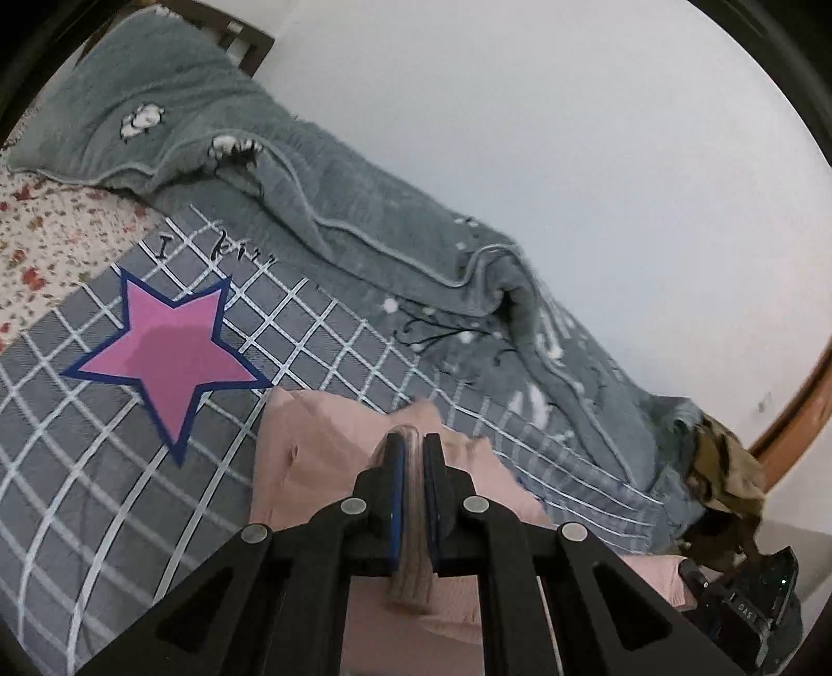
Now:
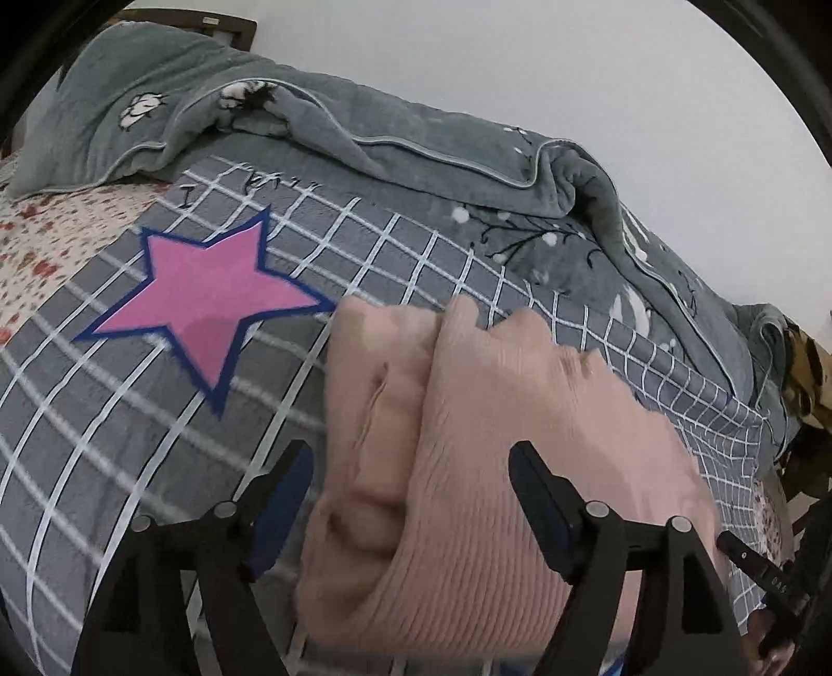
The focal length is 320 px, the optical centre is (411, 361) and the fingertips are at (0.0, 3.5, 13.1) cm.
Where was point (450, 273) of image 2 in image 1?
[367, 361]
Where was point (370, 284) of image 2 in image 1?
[300, 365]
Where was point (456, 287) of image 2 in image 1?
[371, 373]
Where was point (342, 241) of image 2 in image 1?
[284, 320]
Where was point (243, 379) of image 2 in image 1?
[196, 439]
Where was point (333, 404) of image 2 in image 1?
[259, 468]
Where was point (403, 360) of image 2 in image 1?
[315, 439]
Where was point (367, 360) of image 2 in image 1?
[286, 436]
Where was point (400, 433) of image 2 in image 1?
[304, 501]
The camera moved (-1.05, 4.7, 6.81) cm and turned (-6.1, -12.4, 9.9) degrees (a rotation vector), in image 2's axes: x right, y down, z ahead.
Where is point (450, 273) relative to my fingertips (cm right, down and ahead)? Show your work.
Match in image 1: (367, 361)
Lens distortion: small
With the camera's turn undone = (367, 361) rotated by (6.1, 12.4, -9.9) degrees = (434, 329)
Shift in y = 329 - 273 = 56 px
Pixels from centre = 329 - 361 = -32 px
Depth = (focal length · move down - pixels from centre · move ahead) / shift = (320 · 4.7 - (-32) · 6.81) / 56 = (1504 - (-217.92)) / 56 = 1721.92 / 56 = 30.7 cm
Right of the camera ≈ 3.8 cm
Down from the camera ≈ -8.7 cm
From the fingertips = (right, down, depth) - fingertips = (3.8, -8.7, 30.7) - (0.0, 3.5, 13.1) = (3.8, -12.2, 17.6) cm
Between the fingers? no
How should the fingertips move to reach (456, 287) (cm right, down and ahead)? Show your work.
Match in image 1: (371, 373)
Lens distortion: small
With the camera's turn undone = (371, 373) rotated by (6.1, 12.4, -9.9) degrees = (440, 340)
Shift in y = 340 - 287 = 53 px
Pixels from centre = 340 - 361 = -21 px
Depth = (focal length · move down - pixels from centre · move ahead) / shift = (320 · 4.7 - (-21) · 6.81) / 53 = (1504 - (-143.01)) / 53 = 1647.01 / 53 = 31.1 cm
Right of the camera ≈ 4.5 cm
Down from the camera ≈ -7.4 cm
From the fingertips = (right, down, depth) - fingertips = (4.5, -7.4, 31.1) - (0.0, 3.5, 13.1) = (4.5, -10.9, 18.0) cm
Between the fingers? no
